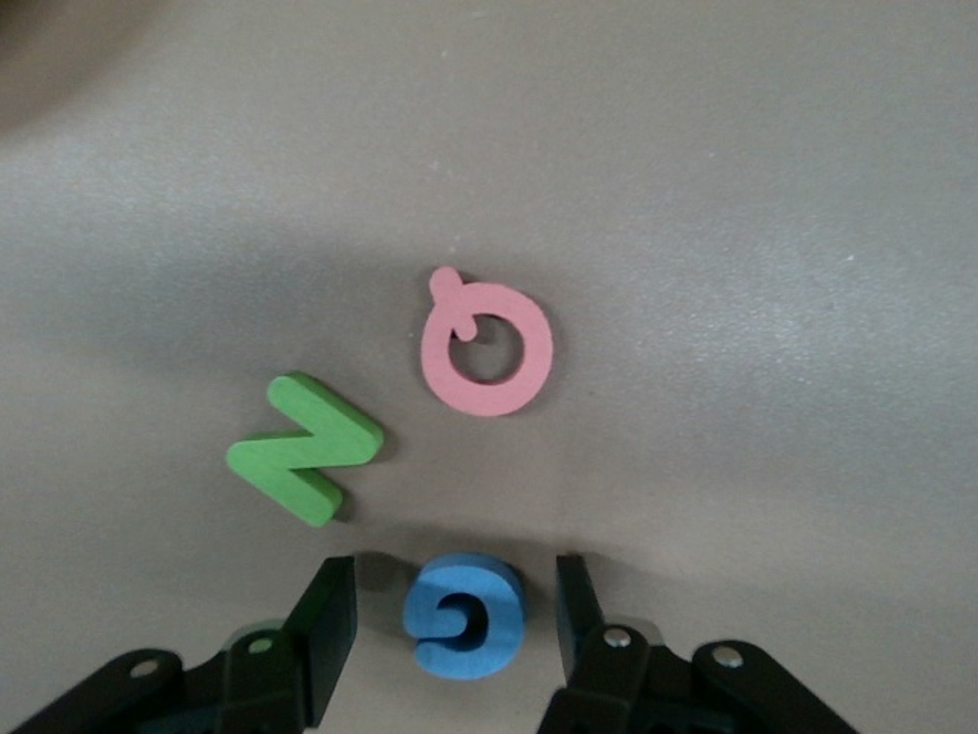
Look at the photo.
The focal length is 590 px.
is the blue foam e-like letter thinner than 1.8 cm across
nope
Looking at this photo, what's the depth of the blue foam e-like letter?
15.5 cm
